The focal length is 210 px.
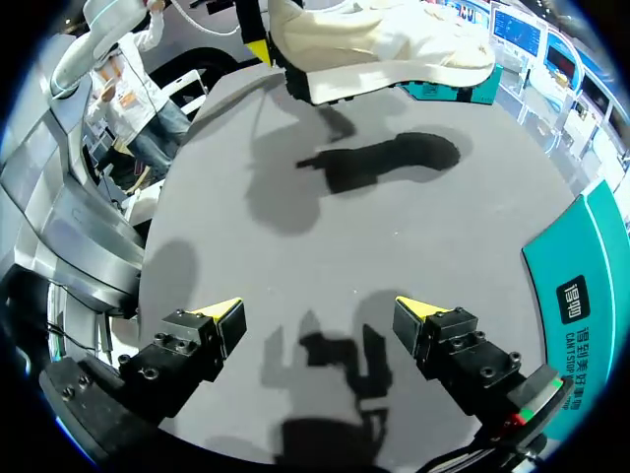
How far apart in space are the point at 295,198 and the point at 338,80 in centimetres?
17.2

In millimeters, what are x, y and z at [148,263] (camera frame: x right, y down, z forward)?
(-302, 65, 273)

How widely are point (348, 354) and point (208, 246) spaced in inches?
9.22

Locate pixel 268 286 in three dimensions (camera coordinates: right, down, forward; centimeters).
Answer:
(-6.0, 7.0, 23.4)

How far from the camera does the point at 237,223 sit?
0.936 feet

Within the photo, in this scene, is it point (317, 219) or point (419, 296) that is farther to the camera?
point (317, 219)

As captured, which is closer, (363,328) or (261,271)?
(363,328)

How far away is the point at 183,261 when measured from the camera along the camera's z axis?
26.6cm

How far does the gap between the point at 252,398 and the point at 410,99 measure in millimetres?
629

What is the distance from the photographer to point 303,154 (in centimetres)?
33.7

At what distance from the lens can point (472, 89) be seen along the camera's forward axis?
13.70 inches

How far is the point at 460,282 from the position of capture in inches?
7.91

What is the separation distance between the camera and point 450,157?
296 mm

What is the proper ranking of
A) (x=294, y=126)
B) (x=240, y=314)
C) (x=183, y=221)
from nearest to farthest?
(x=240, y=314), (x=183, y=221), (x=294, y=126)

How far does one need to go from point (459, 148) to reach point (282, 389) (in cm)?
45.9

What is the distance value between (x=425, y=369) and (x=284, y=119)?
46.1 cm

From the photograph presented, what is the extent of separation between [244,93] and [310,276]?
2.012ft

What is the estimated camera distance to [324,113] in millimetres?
395

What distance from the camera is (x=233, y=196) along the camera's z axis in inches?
12.29

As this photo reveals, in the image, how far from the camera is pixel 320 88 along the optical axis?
161 millimetres

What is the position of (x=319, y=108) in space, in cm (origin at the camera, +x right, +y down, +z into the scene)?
(0.0, -25.8, 40.8)

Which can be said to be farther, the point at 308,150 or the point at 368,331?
the point at 308,150

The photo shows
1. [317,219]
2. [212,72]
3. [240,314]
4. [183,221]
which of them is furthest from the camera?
[212,72]
